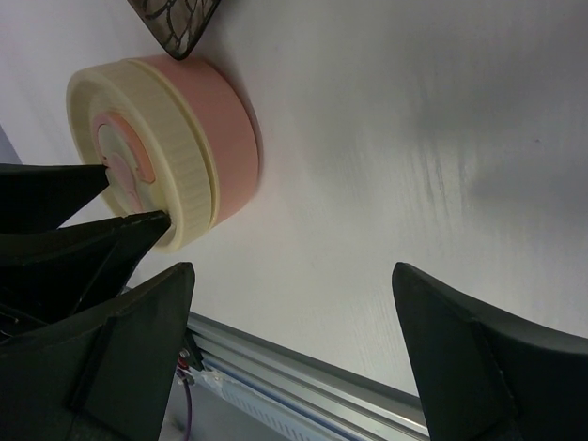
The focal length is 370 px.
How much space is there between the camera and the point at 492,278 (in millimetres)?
171

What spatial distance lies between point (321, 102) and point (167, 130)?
3.15 inches

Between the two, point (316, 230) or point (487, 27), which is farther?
point (316, 230)

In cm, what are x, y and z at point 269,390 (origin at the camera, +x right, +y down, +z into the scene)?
(-2.7, 18.4, 39.4)

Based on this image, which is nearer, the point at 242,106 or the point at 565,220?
the point at 565,220

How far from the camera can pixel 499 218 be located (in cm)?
15.7

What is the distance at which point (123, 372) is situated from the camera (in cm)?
9.0

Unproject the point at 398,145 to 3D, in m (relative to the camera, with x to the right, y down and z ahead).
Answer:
(0.049, -0.035, 0.171)

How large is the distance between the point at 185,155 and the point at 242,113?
0.046 m

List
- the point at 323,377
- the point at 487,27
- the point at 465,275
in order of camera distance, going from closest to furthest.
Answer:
the point at 487,27
the point at 465,275
the point at 323,377

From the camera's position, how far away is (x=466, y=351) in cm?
8.6

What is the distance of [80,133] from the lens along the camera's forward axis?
238 mm

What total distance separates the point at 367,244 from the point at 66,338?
0.163m

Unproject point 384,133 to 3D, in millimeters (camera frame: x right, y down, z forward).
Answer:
(43, -41, 173)

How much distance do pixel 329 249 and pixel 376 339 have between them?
0.232 feet

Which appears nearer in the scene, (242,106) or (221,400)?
(242,106)

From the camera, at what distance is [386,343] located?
24.0 cm

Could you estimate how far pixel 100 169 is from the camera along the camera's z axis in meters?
0.236

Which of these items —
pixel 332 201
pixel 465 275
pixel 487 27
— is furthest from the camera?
pixel 332 201

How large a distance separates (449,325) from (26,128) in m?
0.613

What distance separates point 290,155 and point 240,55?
0.062m

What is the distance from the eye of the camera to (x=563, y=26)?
0.116 meters

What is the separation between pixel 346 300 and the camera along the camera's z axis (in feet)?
0.811
